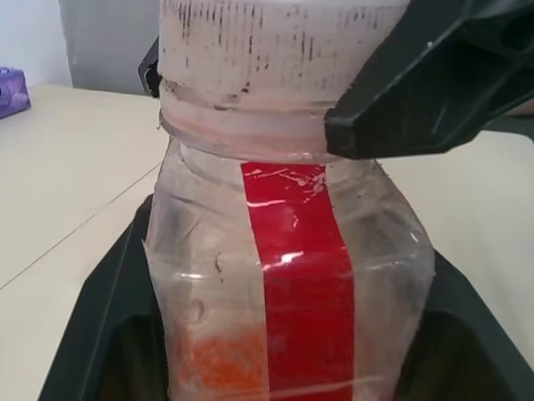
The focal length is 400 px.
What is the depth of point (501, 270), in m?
0.266
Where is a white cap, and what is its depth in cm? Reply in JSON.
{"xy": [259, 56], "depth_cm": 5.5}
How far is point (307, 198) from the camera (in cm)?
6.1
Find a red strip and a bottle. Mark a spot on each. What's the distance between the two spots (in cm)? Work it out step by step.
Red strip: at (315, 317), depth ≈ 5.7 cm
Bottle: at (290, 256), depth ≈ 5.6 cm
Difference in the image plane ≈ 1.0 cm
Depth difference = 5.7 - 5.6 = 0.1 cm
Straight-line distance = sqrt(difference in the image plane^2 + depth difference^2) = sqrt(1.0^2 + 0.1^2) = 1.0 cm
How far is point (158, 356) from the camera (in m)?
0.062
